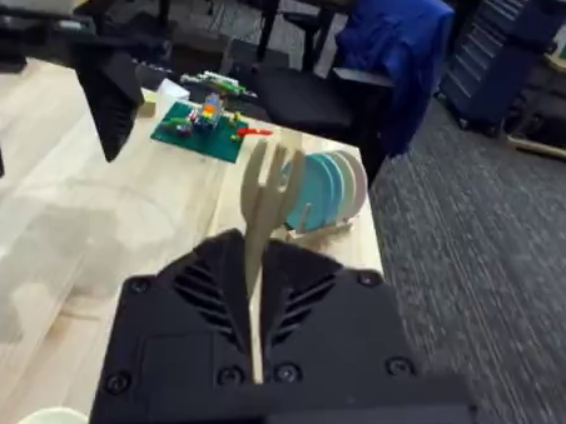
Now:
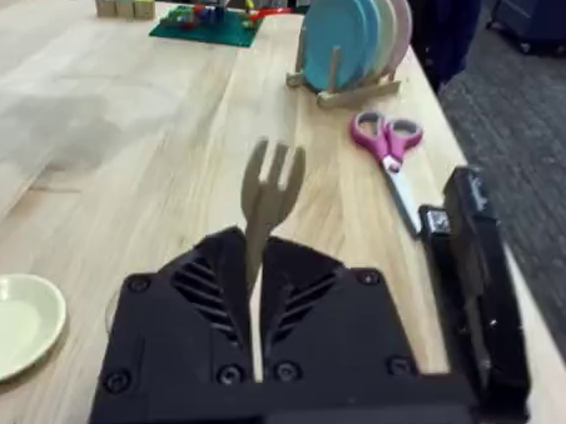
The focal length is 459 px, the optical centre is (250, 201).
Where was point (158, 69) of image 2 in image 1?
[159, 181]
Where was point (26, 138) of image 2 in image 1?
[52, 255]
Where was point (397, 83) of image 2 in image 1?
[350, 224]
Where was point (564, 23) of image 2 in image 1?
[498, 108]
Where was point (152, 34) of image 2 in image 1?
[153, 137]
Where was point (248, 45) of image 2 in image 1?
[234, 161]
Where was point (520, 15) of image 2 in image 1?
[462, 93]
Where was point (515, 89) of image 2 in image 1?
[449, 162]
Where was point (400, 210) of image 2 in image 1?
hidden
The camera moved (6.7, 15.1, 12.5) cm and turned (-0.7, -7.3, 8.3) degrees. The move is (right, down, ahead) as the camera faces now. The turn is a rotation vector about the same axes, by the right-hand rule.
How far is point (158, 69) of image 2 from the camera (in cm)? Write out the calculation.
Same point in image 1: (159, 181)
Lens distortion: small
Corrected for the turn = (159, 181) rotated by (0.7, 7.3, -8.3) degrees = (216, 185)
Shift in y = 185 - 69 = 116 px
Pixels from centre = 185 - 201 = -16 px
Depth = (focal length * move down - pixels from centre * move ahead) / shift = (459 * 15.1 - (-16) * 12.5) / 116 = (6930.9 - (-200)) / 116 = 7130.9 / 116 = 61.5 cm
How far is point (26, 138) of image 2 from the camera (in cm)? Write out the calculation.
Same point in image 1: (52, 255)
Lens distortion: small
Corrected for the turn = (52, 255) rotated by (0.7, 7.3, -8.3) degrees = (127, 270)
Shift in y = 270 - 138 = 132 px
Pixels from centre = 270 - 201 = 69 px
Depth = (focal length * move down - pixels from centre * move ahead) / shift = (459 * 15.1 - 69 * 12.5) / 132 = (6930.9 - 862.5) / 132 = 6068.4 / 132 = 46.0 cm
